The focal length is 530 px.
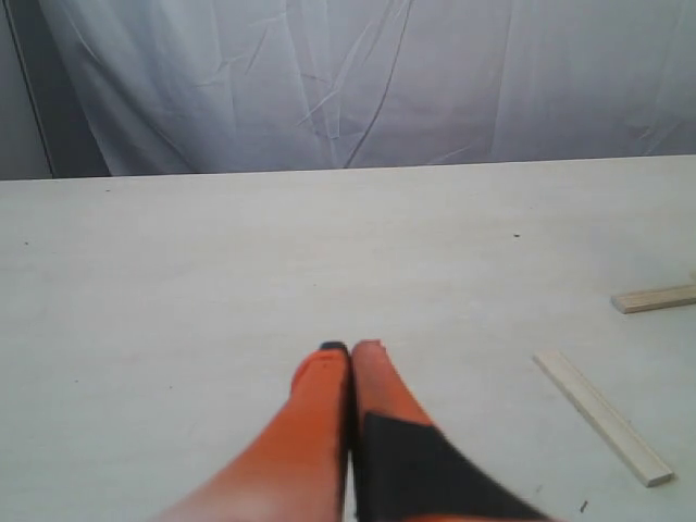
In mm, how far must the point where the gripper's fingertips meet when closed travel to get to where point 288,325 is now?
302

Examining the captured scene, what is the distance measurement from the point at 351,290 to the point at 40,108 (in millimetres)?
680

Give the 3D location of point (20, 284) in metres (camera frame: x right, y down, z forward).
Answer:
(-0.276, 0.040, 0.459)

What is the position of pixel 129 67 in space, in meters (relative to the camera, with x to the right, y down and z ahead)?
(-0.321, -0.251, 0.803)

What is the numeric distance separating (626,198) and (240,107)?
53.4cm

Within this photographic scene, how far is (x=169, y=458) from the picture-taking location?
311mm

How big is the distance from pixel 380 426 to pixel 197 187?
0.590 meters

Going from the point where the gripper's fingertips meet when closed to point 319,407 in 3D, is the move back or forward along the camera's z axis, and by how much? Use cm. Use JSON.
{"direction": "back", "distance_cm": 3.3}

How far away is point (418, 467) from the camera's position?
2.78 inches

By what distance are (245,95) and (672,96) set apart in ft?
2.158

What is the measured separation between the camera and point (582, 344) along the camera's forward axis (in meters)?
0.402

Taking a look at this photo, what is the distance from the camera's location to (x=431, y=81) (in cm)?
79.6

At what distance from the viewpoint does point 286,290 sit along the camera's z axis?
0.457 metres

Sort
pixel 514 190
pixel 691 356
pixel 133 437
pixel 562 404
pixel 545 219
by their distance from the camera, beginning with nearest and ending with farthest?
pixel 133 437 → pixel 562 404 → pixel 691 356 → pixel 545 219 → pixel 514 190

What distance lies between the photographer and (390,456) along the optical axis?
7.3cm

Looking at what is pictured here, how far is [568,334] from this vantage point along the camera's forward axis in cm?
41.2

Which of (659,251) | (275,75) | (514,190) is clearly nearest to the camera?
(659,251)

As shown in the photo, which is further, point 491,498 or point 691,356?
point 691,356

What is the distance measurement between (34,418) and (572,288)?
417 mm

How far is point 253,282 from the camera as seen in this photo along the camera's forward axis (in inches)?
18.41

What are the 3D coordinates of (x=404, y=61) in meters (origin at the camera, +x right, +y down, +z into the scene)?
(0.084, -0.254, 0.777)

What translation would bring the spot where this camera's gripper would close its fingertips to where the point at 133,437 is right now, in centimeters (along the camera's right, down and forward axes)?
(-12.9, 8.8, 20.3)

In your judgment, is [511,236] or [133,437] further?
[511,236]

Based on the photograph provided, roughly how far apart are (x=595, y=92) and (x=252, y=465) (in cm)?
88.9

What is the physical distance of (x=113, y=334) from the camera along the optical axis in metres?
0.405

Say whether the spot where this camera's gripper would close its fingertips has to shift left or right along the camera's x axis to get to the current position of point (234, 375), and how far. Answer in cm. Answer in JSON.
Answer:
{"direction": "left", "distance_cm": 7.8}
